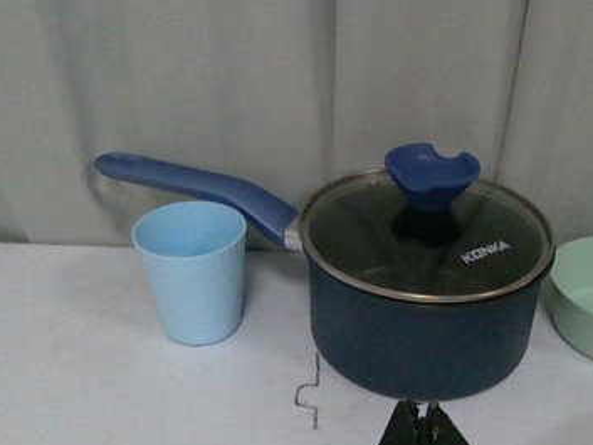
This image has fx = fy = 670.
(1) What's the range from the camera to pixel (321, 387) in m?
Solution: 0.452 m.
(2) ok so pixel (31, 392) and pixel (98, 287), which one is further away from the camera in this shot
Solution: Pixel (98, 287).
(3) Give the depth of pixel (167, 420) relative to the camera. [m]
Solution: 0.429 m.
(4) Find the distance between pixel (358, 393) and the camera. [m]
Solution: 0.444 m.
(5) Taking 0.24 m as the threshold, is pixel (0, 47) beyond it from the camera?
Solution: Yes.
